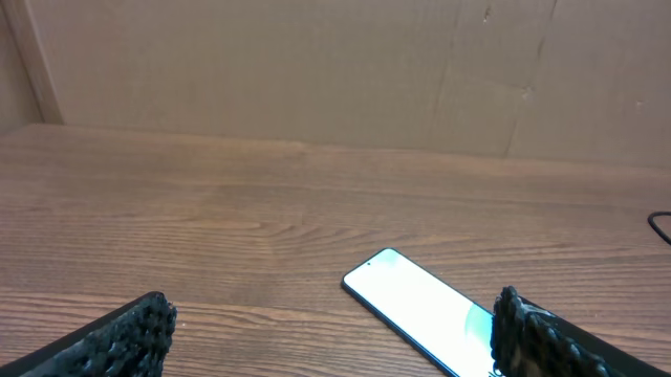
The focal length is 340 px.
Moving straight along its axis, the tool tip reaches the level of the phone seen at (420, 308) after 15.2 centimeters.
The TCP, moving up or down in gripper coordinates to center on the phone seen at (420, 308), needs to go 15.4 centimeters down.
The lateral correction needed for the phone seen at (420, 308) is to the right.
